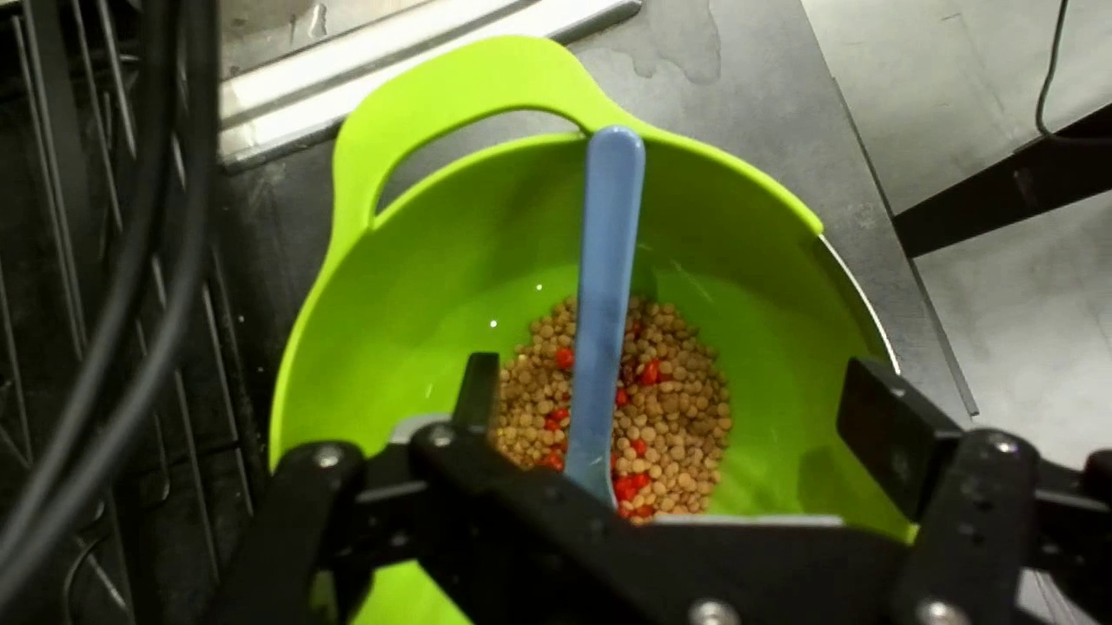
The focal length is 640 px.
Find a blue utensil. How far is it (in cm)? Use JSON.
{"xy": [608, 253], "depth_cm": 20.1}
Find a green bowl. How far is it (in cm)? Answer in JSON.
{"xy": [409, 295], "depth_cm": 23.5}
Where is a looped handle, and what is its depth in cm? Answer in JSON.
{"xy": [470, 81], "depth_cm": 20.3}
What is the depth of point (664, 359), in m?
0.26
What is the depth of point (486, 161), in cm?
20.1
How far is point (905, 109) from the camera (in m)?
1.15
